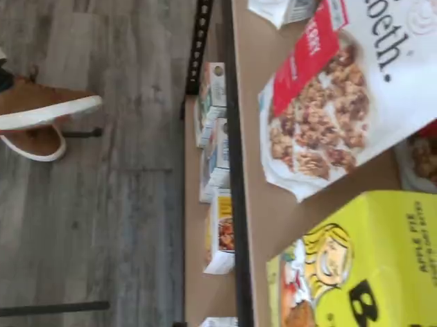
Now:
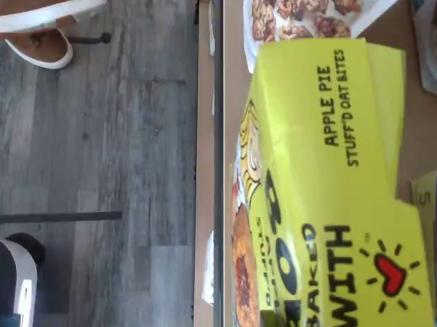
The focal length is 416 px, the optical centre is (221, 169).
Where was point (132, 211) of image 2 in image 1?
[121, 300]
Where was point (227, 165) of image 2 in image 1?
[255, 259]
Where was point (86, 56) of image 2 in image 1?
[78, 149]
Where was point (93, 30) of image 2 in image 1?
[86, 125]
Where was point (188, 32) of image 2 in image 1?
[174, 126]
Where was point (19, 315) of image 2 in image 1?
out of view
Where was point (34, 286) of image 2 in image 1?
out of view
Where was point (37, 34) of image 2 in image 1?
[34, 131]
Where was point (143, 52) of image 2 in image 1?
[133, 145]
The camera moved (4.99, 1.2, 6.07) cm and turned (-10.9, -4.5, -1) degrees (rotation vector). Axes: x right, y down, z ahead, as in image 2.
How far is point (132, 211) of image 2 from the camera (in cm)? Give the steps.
Same point in image 1: (121, 300)
Lens distortion: small
Corrected for the turn = (121, 300) rotated by (10.9, 4.5, 1) degrees = (157, 214)
Parallax in x = 157 − 132 = 25 px
Pixels from centre = 157 − 221 = -64 px
Depth = (focal length × move right − pixels from centre × move ahead) / parallax = (416 × 4.99 − (-64) × 6.07) / 25 = (2075.84 − (-388.48)) / 25 = 2464.32 / 25 = 98.6 cm
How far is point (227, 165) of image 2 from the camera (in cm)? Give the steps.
Same point in image 1: (255, 259)
Lens distortion: small
Corrected for the turn = (255, 259) rotated by (10.9, 4.5, 1) degrees = (286, 180)
Parallax in x = 286 − 227 = 59 px
Pixels from centre = 286 − 221 = 65 px
Depth = (focal length × move right − pixels from centre × move ahead) / parallax = (416 × 4.99 − 65 × 6.07) / 59 = (2075.84 − 394.55) / 59 = 1681.29 / 59 = 28.5 cm
